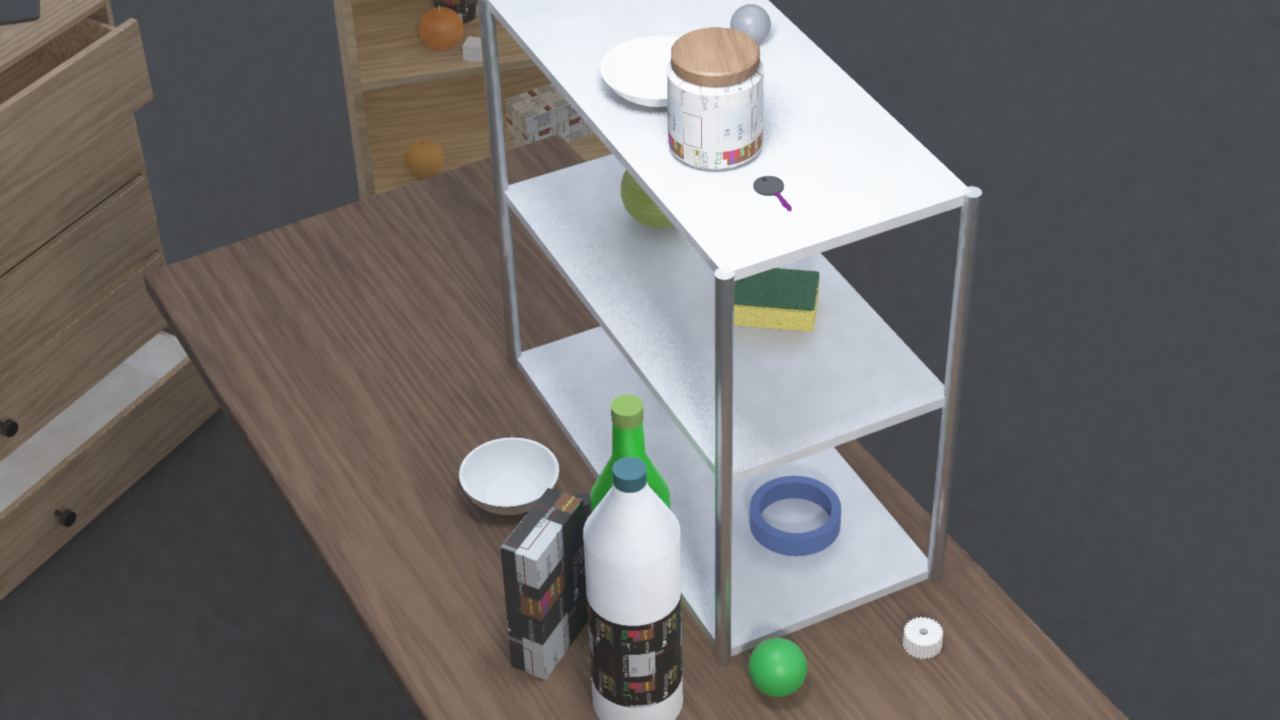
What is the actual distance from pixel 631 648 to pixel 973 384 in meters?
1.538

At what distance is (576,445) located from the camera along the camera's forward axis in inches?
91.27

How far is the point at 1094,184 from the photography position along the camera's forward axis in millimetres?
3762

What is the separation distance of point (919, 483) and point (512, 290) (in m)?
1.036

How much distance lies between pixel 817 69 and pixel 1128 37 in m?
2.299

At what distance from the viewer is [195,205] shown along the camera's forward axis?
3777 mm

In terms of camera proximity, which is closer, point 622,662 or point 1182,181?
point 622,662

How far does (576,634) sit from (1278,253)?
1.942 m

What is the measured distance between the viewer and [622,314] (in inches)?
82.97

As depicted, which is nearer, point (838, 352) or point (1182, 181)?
point (838, 352)

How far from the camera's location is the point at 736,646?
208.3cm

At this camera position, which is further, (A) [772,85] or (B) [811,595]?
(B) [811,595]

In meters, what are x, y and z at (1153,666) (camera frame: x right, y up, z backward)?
(0.711, -0.424, -2.899)

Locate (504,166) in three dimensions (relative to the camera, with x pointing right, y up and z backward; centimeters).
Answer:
(-14.6, 20.8, -225.3)

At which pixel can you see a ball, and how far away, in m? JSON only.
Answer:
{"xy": [751, 21], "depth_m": 2.013}

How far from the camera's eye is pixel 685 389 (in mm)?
2018

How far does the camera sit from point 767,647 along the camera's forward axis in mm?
2024

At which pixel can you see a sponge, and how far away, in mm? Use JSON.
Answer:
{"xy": [777, 299], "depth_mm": 2067}

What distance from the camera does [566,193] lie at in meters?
2.267
